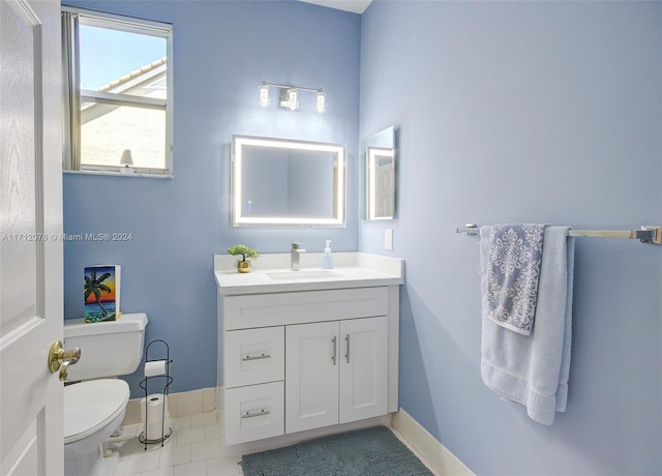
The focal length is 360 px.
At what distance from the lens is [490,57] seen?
1421 millimetres

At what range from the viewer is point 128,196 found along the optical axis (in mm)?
2055

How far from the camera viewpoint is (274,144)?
7.68 ft

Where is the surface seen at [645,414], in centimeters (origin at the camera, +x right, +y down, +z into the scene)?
(82, 46, 93)

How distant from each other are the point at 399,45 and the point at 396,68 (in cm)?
13

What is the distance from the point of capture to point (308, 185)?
2447mm

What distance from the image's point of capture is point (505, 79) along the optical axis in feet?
4.44

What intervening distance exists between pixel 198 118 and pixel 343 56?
109 centimetres

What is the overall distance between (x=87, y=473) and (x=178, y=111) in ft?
6.20

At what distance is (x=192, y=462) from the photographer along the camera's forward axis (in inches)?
70.0

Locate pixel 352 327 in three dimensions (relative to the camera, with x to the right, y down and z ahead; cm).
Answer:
(11, 48, 191)

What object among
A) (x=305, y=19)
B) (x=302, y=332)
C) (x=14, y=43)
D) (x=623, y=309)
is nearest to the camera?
(x=14, y=43)

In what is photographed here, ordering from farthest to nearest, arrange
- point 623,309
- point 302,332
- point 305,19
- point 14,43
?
point 305,19 → point 302,332 → point 623,309 → point 14,43

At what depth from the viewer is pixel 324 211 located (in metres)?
2.48

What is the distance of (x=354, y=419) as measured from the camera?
1920 mm

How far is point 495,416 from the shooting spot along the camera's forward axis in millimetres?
1393

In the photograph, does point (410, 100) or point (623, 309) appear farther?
point (410, 100)

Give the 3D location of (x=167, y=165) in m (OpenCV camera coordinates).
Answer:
(-0.98, -0.44, 2.14)

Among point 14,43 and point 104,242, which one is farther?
point 104,242

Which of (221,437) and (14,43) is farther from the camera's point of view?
(221,437)

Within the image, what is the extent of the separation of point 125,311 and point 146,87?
133 centimetres

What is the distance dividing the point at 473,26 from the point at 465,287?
111 cm

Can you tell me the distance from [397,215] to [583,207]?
1058 mm
